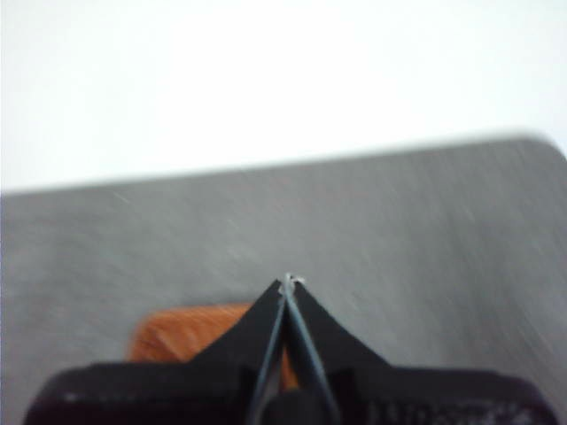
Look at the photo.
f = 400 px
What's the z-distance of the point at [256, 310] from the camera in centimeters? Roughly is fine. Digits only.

10

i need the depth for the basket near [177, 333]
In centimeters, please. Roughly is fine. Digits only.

46

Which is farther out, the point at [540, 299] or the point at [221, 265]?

point at [221, 265]

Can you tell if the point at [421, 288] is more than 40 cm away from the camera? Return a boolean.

true

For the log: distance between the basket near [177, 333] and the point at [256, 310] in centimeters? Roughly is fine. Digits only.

40

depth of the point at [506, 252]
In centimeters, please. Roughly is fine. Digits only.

55

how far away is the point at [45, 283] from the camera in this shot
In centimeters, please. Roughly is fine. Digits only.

59

